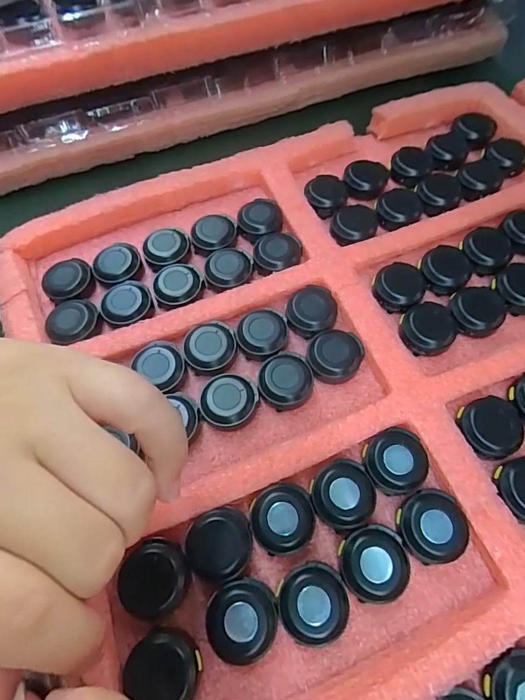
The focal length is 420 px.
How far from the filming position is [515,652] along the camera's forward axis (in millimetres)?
167

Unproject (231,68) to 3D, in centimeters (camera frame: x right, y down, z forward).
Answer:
(-2.3, -21.2, 31.6)

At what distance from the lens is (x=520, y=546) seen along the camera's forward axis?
0.18 metres

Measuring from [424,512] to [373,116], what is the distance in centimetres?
27.4

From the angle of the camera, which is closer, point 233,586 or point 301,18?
point 233,586

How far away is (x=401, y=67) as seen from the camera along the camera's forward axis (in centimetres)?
34.5

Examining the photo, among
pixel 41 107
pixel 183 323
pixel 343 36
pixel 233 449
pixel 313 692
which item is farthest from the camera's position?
pixel 343 36

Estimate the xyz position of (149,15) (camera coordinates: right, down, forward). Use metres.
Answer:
(-0.078, -0.229, 0.288)

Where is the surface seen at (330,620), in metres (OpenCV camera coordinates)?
(0.028, 0.112, 0.173)

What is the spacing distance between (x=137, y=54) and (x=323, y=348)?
0.791 ft

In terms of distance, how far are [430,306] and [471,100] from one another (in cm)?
18.3

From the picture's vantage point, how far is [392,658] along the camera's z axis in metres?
0.17

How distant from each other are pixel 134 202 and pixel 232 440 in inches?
6.73

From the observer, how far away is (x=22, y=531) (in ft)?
0.33

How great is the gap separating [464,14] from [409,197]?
19.7cm

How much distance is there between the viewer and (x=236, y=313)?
0.25m

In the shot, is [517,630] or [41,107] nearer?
[517,630]

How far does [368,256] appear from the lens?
10.09 inches

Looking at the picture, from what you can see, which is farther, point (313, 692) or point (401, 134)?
point (401, 134)

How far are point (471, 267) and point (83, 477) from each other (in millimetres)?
241

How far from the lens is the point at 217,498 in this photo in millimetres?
196

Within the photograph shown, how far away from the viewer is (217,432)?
8.75 inches

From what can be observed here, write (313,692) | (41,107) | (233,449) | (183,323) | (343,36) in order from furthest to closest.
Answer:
(343,36)
(41,107)
(183,323)
(233,449)
(313,692)
